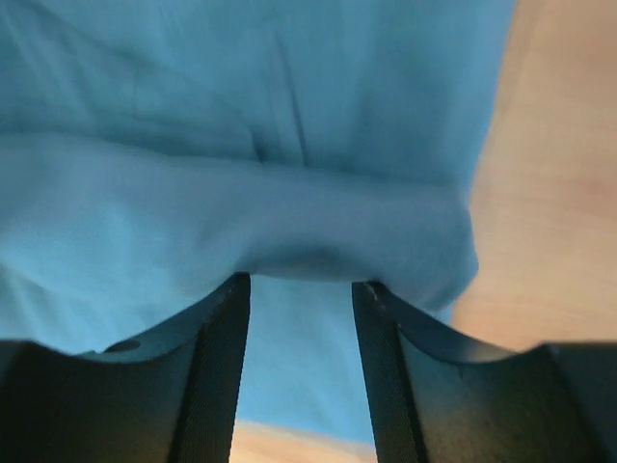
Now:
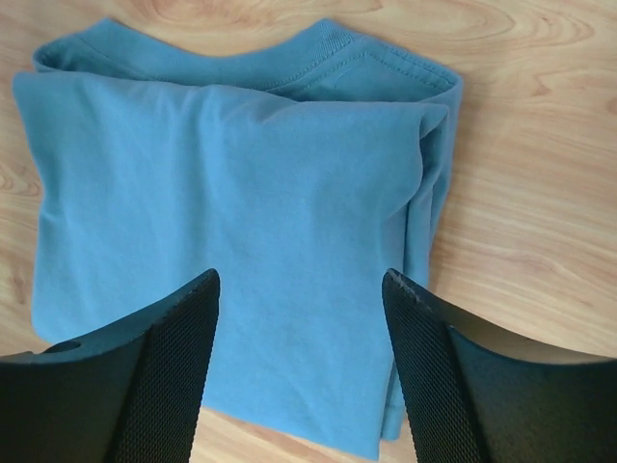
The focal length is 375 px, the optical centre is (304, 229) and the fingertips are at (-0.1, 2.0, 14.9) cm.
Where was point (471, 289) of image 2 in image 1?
[522, 229]
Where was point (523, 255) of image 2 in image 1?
[590, 174]
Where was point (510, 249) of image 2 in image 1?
[571, 168]
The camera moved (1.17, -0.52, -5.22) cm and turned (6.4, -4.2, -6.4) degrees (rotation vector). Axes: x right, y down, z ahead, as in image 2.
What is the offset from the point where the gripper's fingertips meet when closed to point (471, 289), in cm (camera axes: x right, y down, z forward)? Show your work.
In image 1: (522, 229)
Lens distortion: small
Corrected for the turn = (522, 229) rotated by (-6.4, 4.2, 6.4) degrees = (559, 299)
Parallax in x = 559 − 471 = 88 px
Pixels from centre = 559 − 304 = 255 px
Depth = (focal length × move right − pixels from centre × move ahead) ÷ parallax = (375 × 1.17 − 255 × (-5.22)) ÷ 88 = (438.75 − (-1331.1)) ÷ 88 = 1769.85 ÷ 88 = 20.1 cm
Right of the camera = (x − centre x) × depth ÷ focal length = (471 − 304) × 20.1 ÷ 375 = 9.0 cm
Down from the camera = (y − centre y) × depth ÷ focal length = (289 − 229) × 20.1 ÷ 375 = 3.2 cm
Offset = (right, down, depth) − fingertips = (9.0, 3.2, 20.1) − (-0.1, 2.0, 14.9) = (9.1, 1.2, 5.2) cm
If I closed now, would that point be between the fingertips? no
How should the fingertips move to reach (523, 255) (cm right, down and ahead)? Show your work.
In image 1: (590, 174)
Lens distortion: small
Corrected for the turn = (590, 174) rotated by (-6.4, 4.2, 6.4) degrees = (637, 250)
Parallax in x = 637 − 523 = 114 px
Pixels from centre = 637 − 304 = 333 px
Depth = (focal length × move right − pixels from centre × move ahead) ÷ parallax = (375 × 1.17 − 333 × (-5.22)) ÷ 114 = (438.75 − (-1738.26)) ÷ 114 = 2177.01 ÷ 114 = 19.1 cm
Right of the camera = (x − centre x) × depth ÷ focal length = (523 − 304) × 19.1 ÷ 375 = 11.2 cm
Down from the camera = (y − centre y) × depth ÷ focal length = (255 − 229) × 19.1 ÷ 375 = 1.3 cm
Offset = (right, down, depth) − fingertips = (11.2, 1.3, 19.1) − (-0.1, 2.0, 14.9) = (11.3, -0.7, 4.2) cm
If I closed now, would that point be between the fingertips? no
